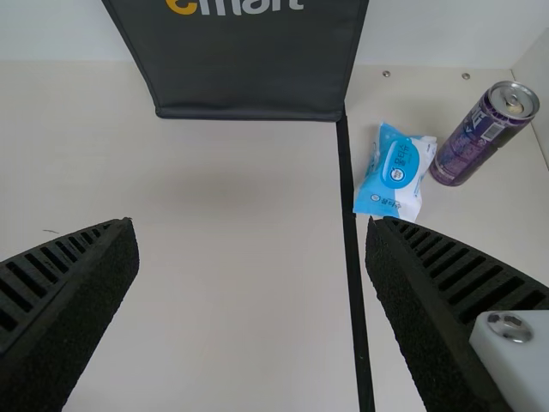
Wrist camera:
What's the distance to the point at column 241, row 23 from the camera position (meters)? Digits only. 0.384
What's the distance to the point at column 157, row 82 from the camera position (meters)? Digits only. 0.479
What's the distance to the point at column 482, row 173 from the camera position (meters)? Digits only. 0.504
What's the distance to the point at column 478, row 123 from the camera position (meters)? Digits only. 0.387
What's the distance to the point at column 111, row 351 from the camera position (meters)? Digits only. 0.391
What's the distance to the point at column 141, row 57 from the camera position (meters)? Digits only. 0.437
